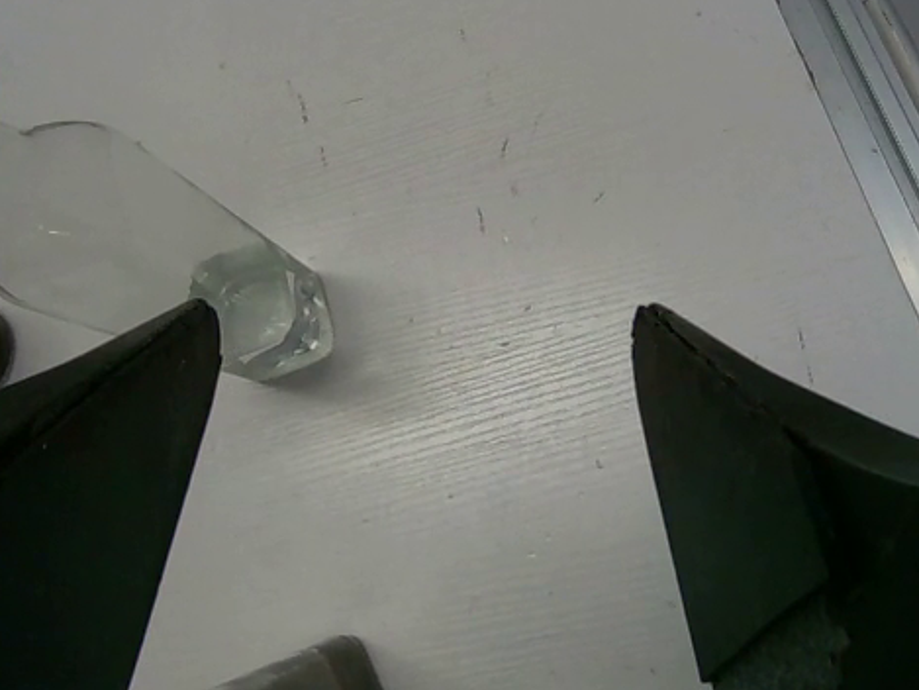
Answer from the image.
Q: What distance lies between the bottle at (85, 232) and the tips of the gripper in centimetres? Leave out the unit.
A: 14.8
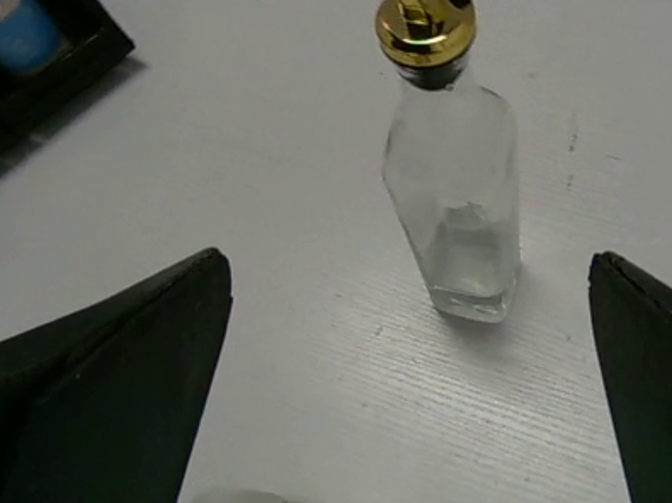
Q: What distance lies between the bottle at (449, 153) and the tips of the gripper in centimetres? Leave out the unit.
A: 13.6
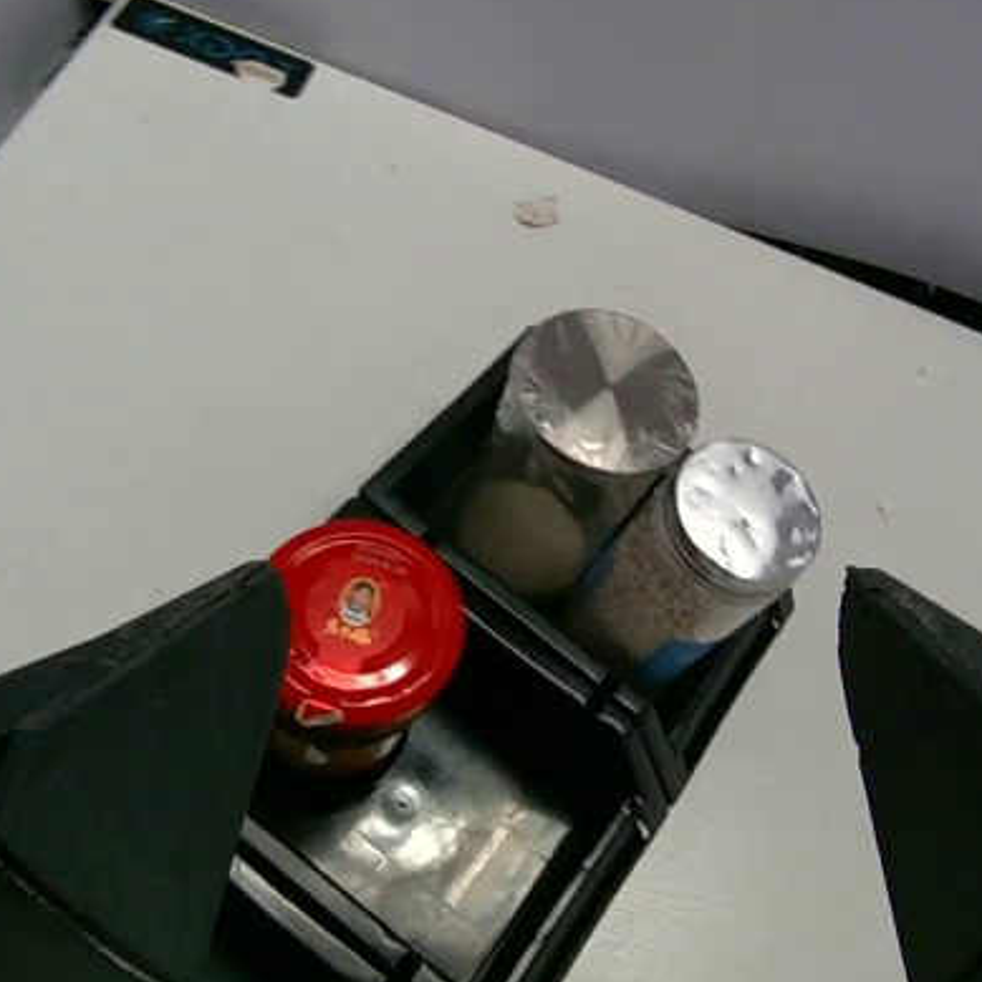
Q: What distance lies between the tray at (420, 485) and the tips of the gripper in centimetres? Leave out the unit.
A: 26.9
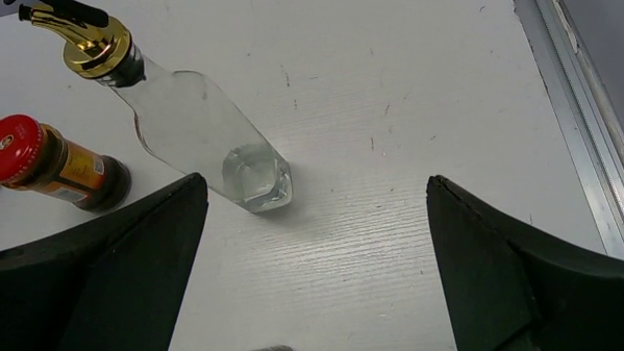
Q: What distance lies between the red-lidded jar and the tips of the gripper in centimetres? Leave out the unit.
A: 34.2
